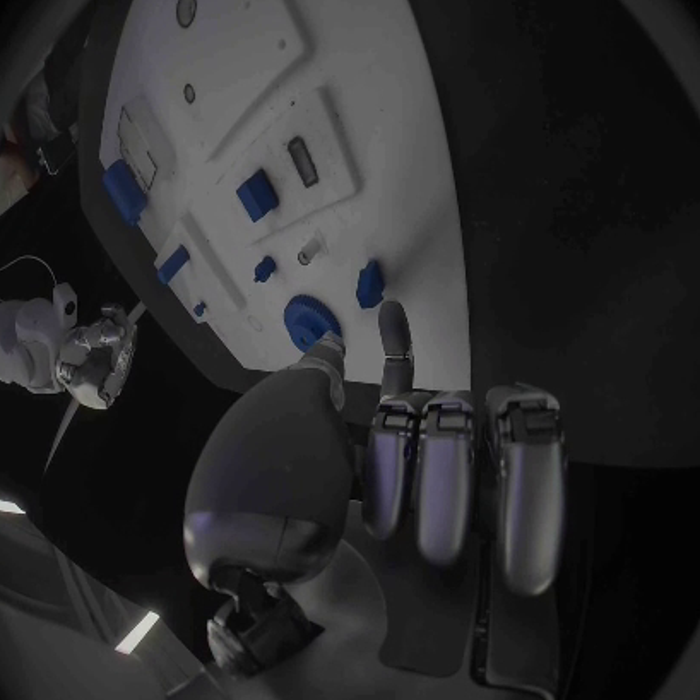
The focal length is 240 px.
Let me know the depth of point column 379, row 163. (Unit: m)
approximately 0.111 m

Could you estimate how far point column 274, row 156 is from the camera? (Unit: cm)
approximately 12.0 cm

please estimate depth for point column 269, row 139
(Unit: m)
approximately 0.113 m

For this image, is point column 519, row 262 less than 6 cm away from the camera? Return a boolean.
false

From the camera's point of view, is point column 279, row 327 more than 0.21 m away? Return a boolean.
true

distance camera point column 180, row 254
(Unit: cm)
approximately 20.7 cm

